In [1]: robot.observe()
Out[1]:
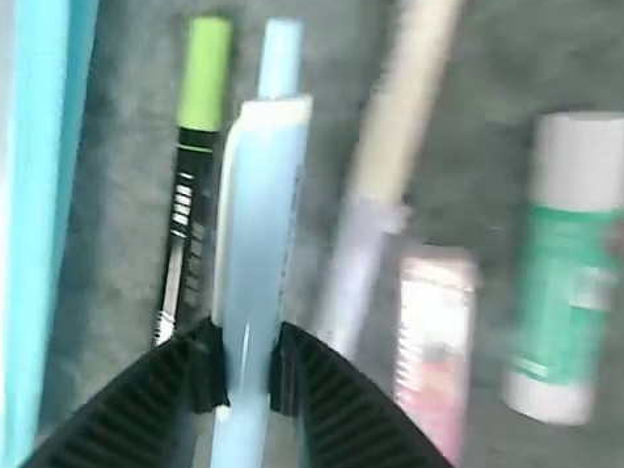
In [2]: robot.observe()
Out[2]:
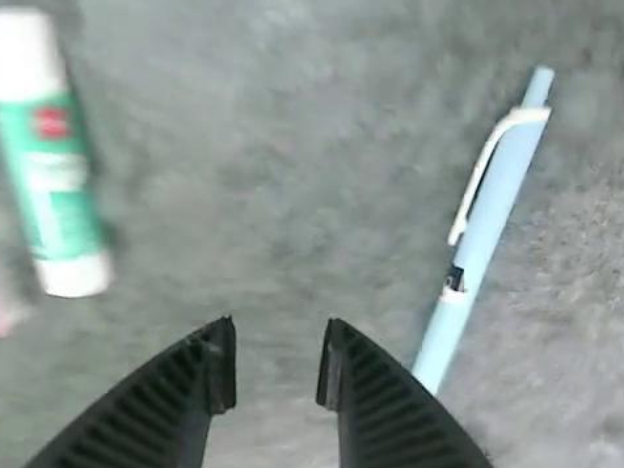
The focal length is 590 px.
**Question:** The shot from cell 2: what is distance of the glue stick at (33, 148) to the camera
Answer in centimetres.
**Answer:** It's about 16.5 centimetres away.

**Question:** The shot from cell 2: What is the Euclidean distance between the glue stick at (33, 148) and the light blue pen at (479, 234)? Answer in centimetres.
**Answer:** Roughly 13.9 centimetres.

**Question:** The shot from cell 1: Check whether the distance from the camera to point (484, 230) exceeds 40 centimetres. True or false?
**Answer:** false

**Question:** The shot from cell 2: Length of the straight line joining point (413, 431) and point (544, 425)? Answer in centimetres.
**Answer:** I get 16.1 centimetres.

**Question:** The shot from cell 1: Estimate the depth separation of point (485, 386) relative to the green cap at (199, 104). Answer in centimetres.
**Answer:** Roughly 3.6 centimetres farther from the camera.

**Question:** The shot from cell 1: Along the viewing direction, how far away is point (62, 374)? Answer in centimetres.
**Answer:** Somewhere near 17.4 centimetres.

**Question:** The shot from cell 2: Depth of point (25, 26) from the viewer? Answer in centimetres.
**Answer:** It's 15.7 centimetres away.

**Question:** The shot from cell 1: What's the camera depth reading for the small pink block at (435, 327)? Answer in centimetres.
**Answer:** Close to 15.5 centimetres.

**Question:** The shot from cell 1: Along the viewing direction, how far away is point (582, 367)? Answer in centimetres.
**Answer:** I'd say 15.7 centimetres.

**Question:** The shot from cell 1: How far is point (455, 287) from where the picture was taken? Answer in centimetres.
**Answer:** Around 15.1 centimetres.

